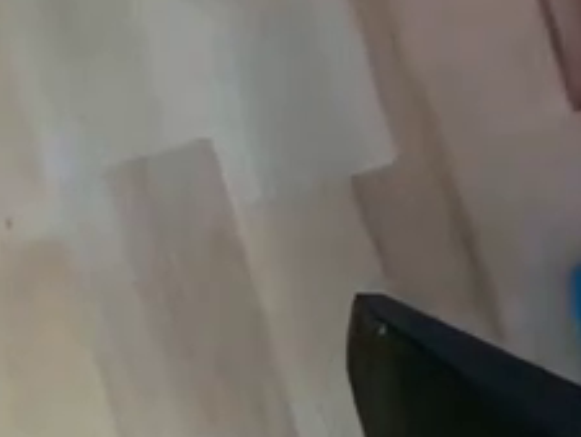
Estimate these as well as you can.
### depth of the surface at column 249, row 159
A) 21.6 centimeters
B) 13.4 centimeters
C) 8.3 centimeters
A)

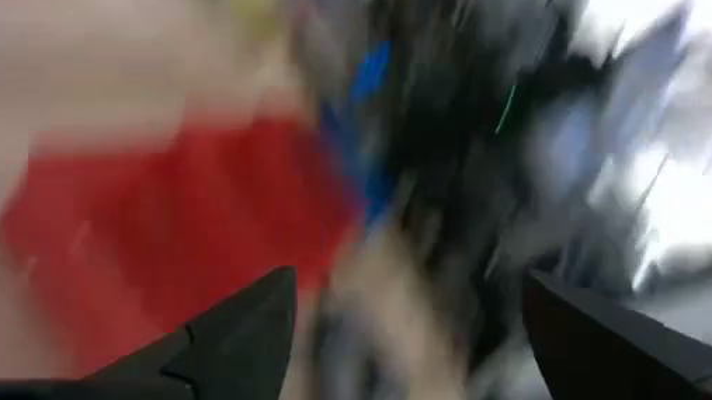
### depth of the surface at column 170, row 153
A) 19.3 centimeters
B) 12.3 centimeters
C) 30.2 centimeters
C)

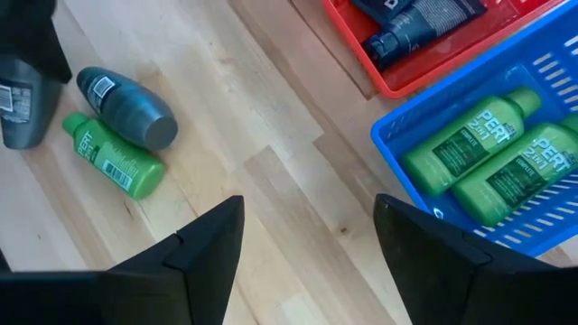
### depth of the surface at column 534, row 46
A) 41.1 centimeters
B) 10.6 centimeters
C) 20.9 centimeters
C)

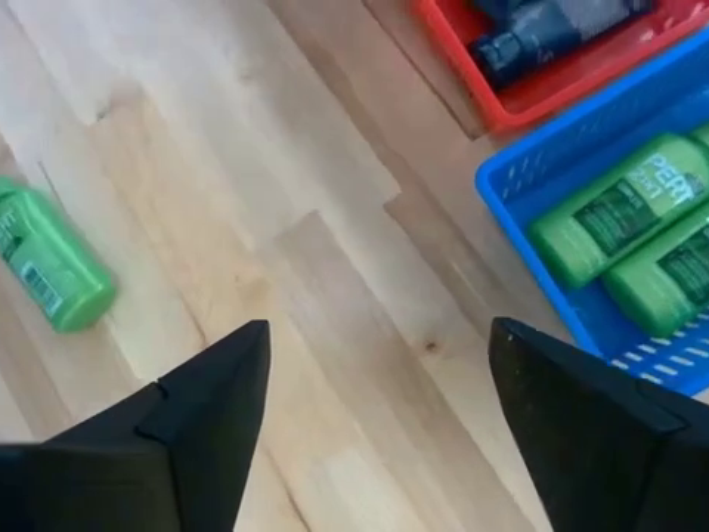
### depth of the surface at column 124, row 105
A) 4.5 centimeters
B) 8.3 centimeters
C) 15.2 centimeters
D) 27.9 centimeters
D)

